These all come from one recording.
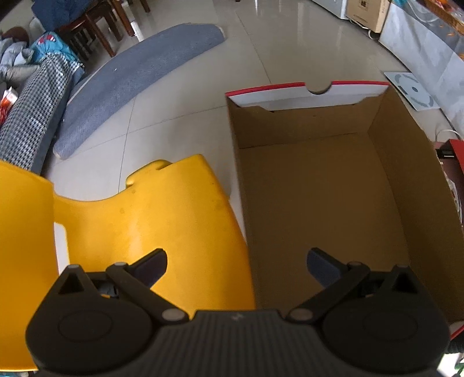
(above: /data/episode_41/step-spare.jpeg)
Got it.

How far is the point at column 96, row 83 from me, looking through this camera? 29.7 inches
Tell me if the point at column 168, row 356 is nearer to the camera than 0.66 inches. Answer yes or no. No
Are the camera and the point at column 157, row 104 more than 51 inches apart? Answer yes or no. No
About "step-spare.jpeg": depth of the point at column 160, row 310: 2.4 inches
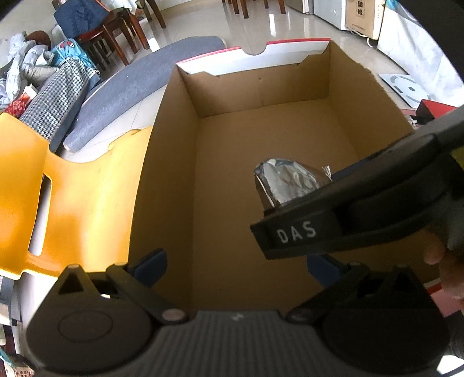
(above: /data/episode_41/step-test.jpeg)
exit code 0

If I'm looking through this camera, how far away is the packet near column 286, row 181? 6.5 inches
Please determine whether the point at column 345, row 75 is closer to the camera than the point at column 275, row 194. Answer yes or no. No
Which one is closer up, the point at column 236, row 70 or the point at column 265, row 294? The point at column 265, row 294
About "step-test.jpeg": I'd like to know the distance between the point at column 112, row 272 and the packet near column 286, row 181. 5.3 inches
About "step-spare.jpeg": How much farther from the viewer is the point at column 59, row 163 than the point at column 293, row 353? 26.5 inches
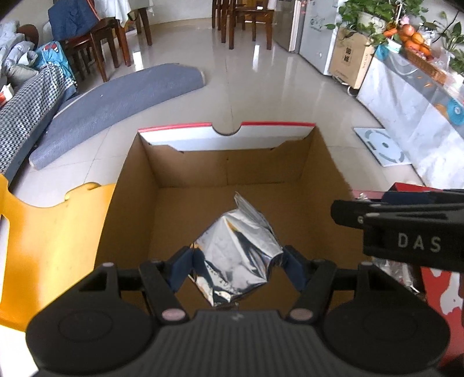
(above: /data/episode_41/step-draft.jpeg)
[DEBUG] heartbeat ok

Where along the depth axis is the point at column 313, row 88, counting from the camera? 46.0 inches
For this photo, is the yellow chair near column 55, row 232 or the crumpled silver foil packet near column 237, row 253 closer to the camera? The crumpled silver foil packet
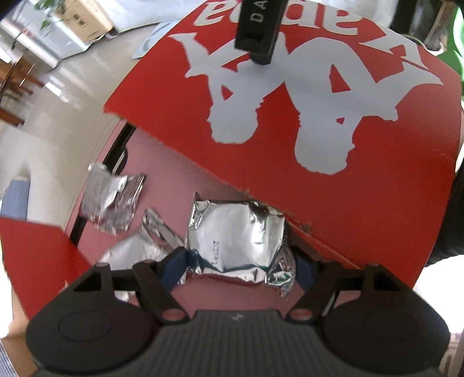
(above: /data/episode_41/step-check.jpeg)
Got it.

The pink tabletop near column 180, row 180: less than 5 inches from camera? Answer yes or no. No
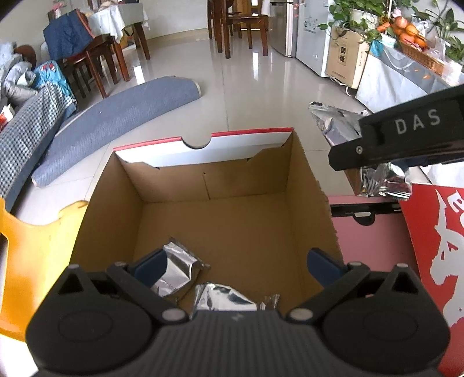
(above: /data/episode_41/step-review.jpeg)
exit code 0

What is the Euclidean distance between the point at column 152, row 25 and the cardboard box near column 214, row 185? 155.9 inches
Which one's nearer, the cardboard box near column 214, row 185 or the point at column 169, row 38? The cardboard box near column 214, row 185
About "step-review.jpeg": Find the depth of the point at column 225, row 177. 11.7 inches
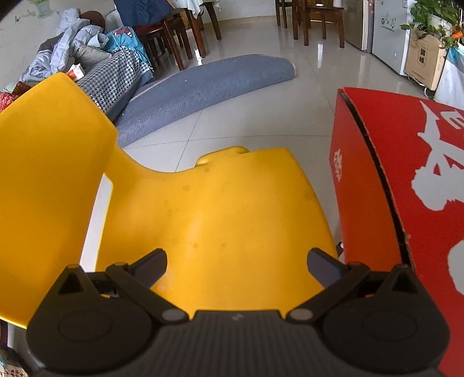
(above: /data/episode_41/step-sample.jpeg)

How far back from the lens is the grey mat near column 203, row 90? 35.4 inches
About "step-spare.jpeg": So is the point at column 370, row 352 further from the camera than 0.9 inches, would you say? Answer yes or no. Yes
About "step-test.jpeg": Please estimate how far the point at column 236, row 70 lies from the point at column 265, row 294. 11.5 inches
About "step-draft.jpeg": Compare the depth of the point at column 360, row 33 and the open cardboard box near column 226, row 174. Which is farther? The point at column 360, row 33
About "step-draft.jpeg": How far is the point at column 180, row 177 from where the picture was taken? 12.6 inches
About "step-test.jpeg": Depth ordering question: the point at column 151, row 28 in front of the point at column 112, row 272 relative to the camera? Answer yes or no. No
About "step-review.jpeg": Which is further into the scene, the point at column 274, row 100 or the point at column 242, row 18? The point at column 242, row 18
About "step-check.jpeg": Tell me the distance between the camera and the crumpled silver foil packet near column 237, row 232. 5.1 inches
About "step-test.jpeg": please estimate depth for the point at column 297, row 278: 8.1 inches
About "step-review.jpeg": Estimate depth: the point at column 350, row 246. 10.7 inches
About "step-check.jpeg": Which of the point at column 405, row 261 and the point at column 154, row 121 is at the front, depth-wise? The point at column 405, row 261
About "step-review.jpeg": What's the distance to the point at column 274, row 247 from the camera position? 10.9 inches
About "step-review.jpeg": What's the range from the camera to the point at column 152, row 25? 101.2 inches
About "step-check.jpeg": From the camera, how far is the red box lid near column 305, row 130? 5.1 inches
